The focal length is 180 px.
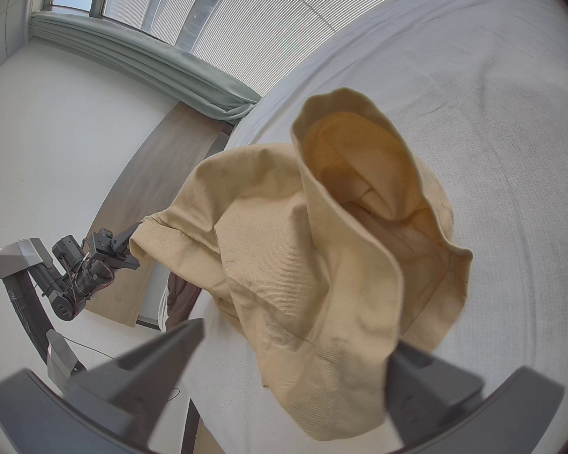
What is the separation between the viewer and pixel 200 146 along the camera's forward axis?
109.5cm

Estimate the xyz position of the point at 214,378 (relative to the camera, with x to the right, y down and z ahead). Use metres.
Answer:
(-0.110, 0.247, 0.226)

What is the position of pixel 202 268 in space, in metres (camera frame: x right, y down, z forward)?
(-0.101, 0.052, 0.209)

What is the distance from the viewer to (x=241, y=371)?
19.5 centimetres

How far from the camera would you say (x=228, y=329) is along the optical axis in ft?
0.837

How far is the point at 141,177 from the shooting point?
825 mm

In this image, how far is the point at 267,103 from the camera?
810 mm

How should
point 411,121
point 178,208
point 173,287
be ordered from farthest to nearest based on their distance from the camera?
point 173,287 → point 178,208 → point 411,121

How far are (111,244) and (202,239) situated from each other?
0.697 feet

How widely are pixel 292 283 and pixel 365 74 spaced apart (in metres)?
0.386

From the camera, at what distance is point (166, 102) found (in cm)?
99.4

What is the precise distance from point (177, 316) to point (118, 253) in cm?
25.8

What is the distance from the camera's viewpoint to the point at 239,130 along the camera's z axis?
40.86 inches

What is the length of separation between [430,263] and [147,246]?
0.319m

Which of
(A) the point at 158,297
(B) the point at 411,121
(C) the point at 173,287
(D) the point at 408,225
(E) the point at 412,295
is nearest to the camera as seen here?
(E) the point at 412,295

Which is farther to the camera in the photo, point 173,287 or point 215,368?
point 173,287

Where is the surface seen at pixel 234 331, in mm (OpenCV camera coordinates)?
(-73, 158, 242)

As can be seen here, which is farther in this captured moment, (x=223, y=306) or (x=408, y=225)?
(x=223, y=306)

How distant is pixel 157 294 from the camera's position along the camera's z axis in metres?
0.779

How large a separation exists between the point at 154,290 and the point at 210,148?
97.0cm

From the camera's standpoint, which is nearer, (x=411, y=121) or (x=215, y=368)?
(x=411, y=121)

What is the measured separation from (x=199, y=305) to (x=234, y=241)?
0.344 metres

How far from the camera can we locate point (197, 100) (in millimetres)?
1004
